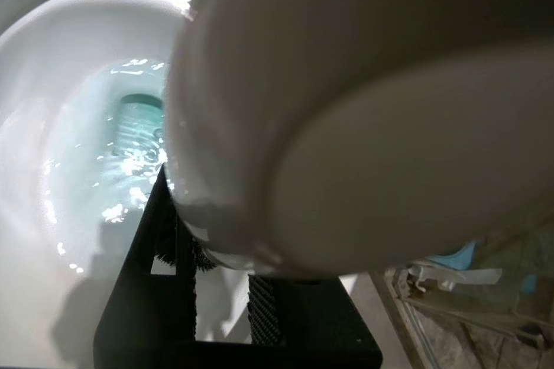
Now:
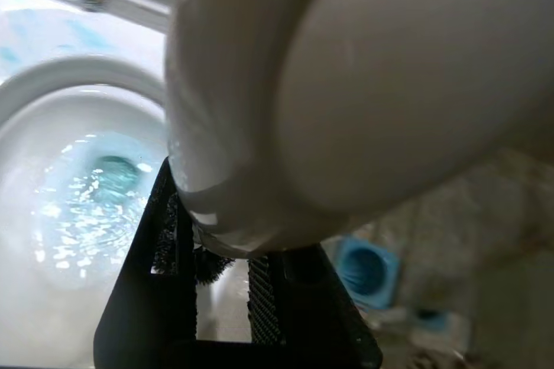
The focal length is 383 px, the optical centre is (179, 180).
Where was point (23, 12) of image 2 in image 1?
out of view
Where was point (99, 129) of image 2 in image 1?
[125, 52]
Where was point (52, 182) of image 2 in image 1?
[61, 134]
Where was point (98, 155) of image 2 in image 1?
[120, 93]
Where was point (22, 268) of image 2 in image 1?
[34, 257]
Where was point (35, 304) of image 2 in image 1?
[57, 306]
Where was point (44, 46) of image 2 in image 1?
out of view
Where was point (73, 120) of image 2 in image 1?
[87, 40]
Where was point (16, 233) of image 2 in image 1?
[20, 209]
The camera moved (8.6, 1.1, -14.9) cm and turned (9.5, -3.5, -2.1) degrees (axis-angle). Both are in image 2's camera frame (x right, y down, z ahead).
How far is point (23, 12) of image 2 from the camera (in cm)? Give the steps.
Same point in image 1: out of view, so can't triangulate
Estimated depth ≈ 43.8 cm
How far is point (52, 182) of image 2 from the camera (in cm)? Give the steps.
Same point in image 1: (61, 134)
Lens distortion: small
Corrected for the turn = (61, 134) rotated by (-9.5, 3.5, 2.1) degrees = (87, 194)
Disparity in x = 87 - 52 = 35 px
Pixels from centre = 87 - 179 = -92 px
Depth = (focal length · move right - pixels from centre · move ahead) / disparity = (383 · 8.6 - (-92) · (-14.9)) / 35 = (3293.8 - 1370.8) / 35 = 1923 / 35 = 54.9 cm
